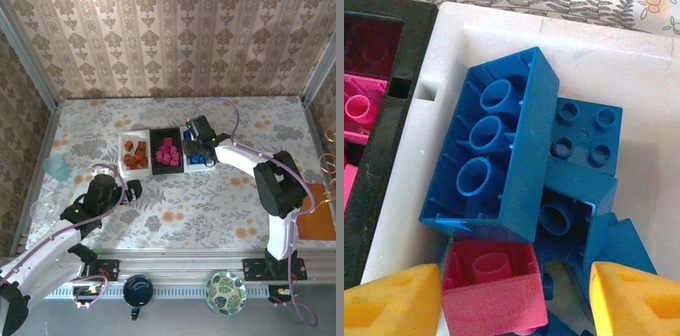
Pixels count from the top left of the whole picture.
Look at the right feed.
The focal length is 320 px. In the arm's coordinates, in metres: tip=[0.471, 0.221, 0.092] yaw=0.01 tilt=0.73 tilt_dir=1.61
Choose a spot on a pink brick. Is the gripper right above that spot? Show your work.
Pink brick: pixel (493, 288)
Where the gripper would land: (516, 276)
Gap right in the picture ≈ -0.008 m
Gap up in the picture ≈ -0.003 m
Picture right, in the arm's axes = (cos(yaw), sin(yaw)) = (cos(0.01), sin(0.01)) = (1.000, 0.010)
Picture up, in the arm's axes = (-sin(yaw), cos(yaw)) = (-0.010, 1.000)
Move = gap right * picture right + gap up * picture up = -0.008 * (1.000, 0.010) + (-0.003) * (-0.010, 1.000) = (-0.008, -0.003) m
Goal = tip + move = (0.471, 0.221) + (-0.008, -0.003) = (0.463, 0.218) m
Length of the move = sqrt((-0.008)^2 + (-0.003)^2) = 0.009 m
Lined up (within 0.02 m)? 0.009 < 0.02, so yes
